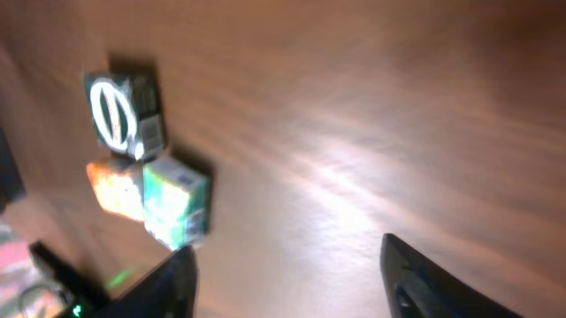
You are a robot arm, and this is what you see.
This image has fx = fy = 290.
The along-axis distance from the fingertips to the box located at column 122, row 98 works out to 14.3 cm.
